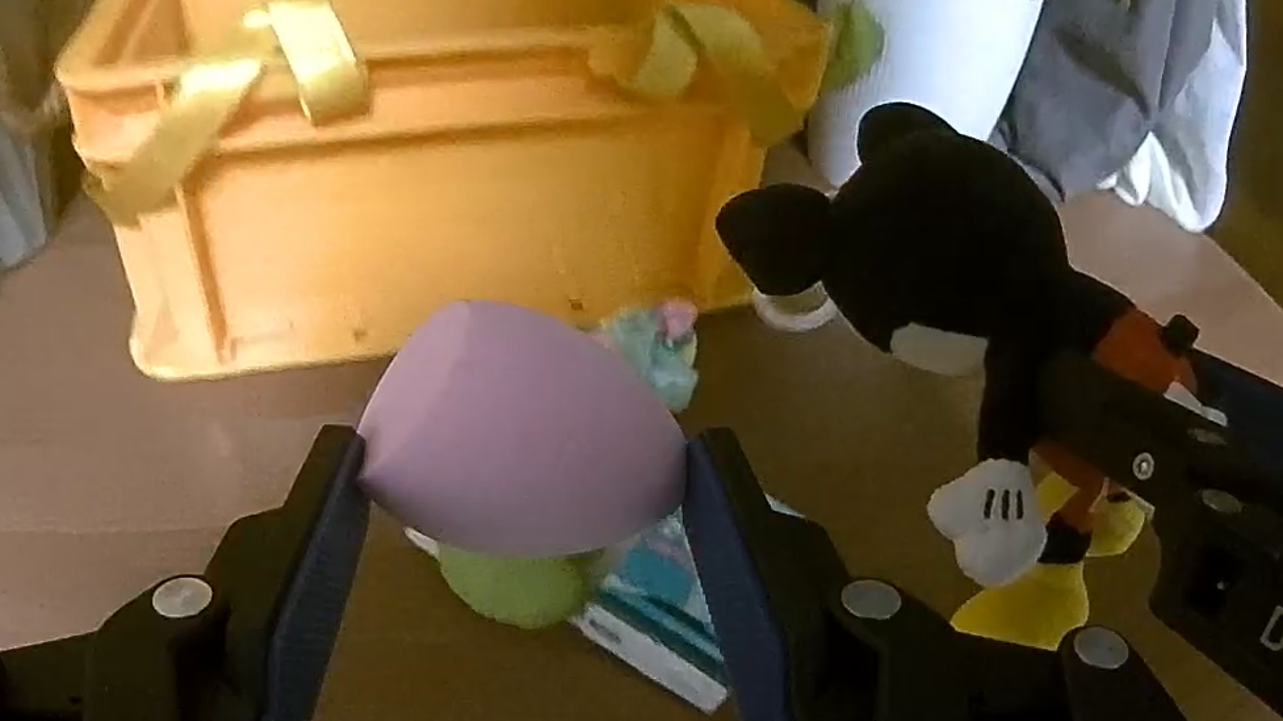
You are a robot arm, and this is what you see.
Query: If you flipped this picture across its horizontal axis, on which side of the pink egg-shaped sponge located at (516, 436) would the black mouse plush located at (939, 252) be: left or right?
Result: Right
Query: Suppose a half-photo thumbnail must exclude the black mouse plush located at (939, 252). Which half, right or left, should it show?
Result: Left
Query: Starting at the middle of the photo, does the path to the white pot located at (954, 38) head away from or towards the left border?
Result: Away from
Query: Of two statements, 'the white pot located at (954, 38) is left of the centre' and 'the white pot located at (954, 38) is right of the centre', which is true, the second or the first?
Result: The second
